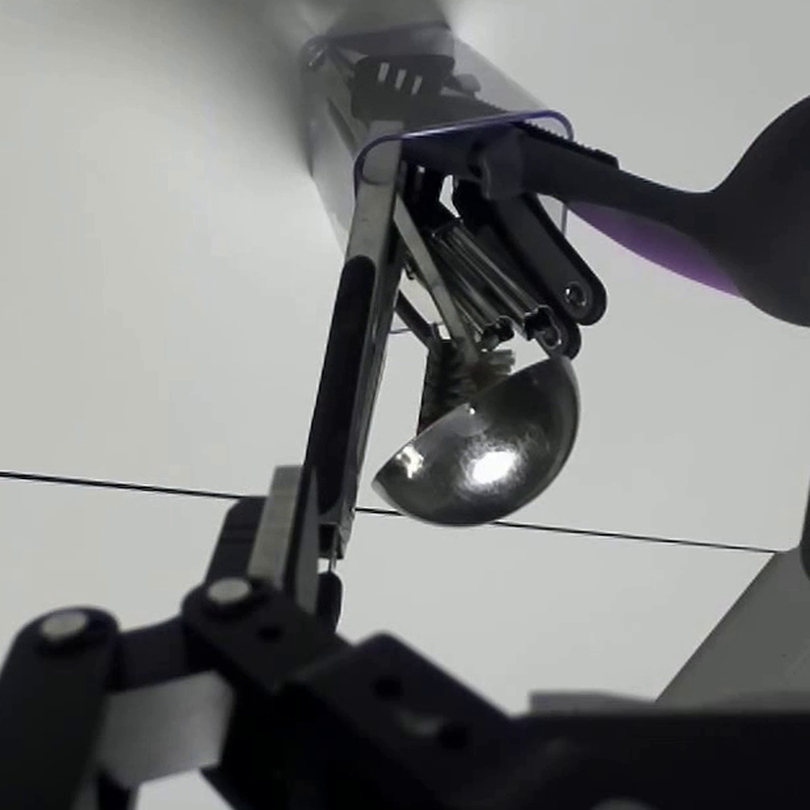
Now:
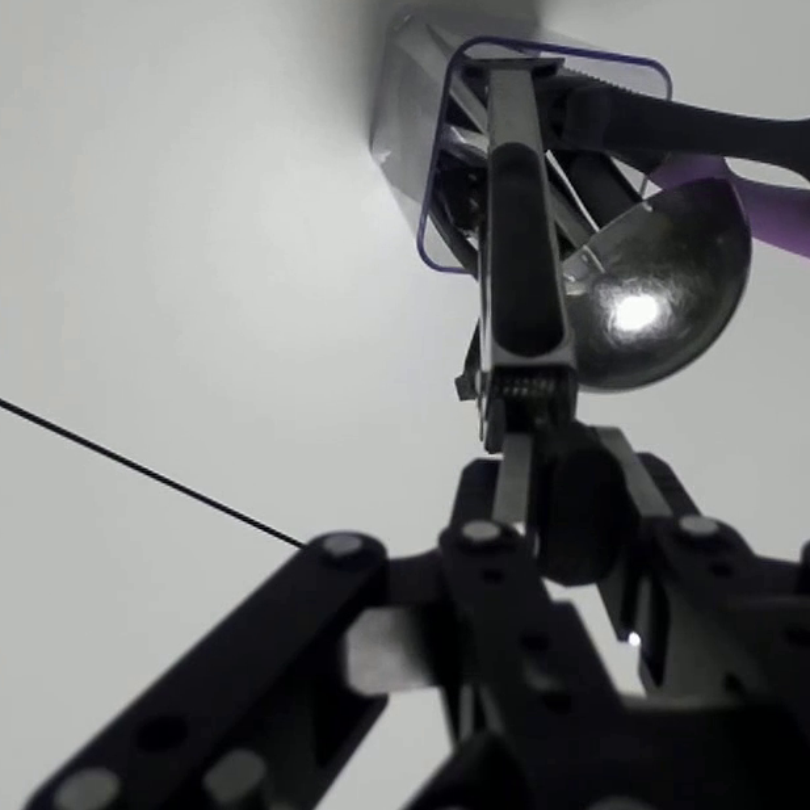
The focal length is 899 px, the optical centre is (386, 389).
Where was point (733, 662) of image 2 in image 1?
on the gripper
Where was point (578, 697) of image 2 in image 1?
on the gripper
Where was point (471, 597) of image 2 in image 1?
on the gripper
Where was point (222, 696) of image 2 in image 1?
on the gripper
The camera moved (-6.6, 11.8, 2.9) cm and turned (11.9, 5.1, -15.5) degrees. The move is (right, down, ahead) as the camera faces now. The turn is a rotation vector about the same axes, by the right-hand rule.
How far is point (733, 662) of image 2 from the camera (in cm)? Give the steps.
Match in image 1: it moves with the camera, so can't triangulate
Depth ≈ 9.9 cm
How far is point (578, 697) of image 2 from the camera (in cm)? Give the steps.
Match in image 1: it moves with the camera, so can't triangulate
Depth ≈ 8.9 cm
